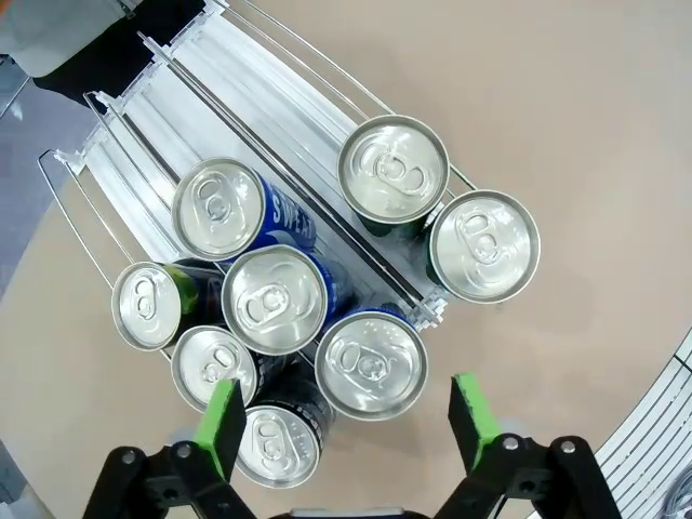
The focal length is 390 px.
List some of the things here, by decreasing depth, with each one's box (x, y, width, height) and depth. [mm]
- metal wire can rack: [38, 0, 411, 331], 325 mm
- silver-topped soda can: [111, 262, 112, 88], 204 mm
- silver-topped soda can: [171, 325, 121, 87], 198 mm
- silver-topped soda can: [236, 363, 99, 126], 193 mm
- silver-topped soda can: [171, 158, 146, 104], 183 mm
- silver-topped soda can: [222, 245, 132, 110], 179 mm
- silver-topped soda can: [337, 116, 113, 120], 174 mm
- silver-topped soda can: [315, 306, 113, 115], 173 mm
- silver-topped soda can: [425, 190, 116, 114], 169 mm

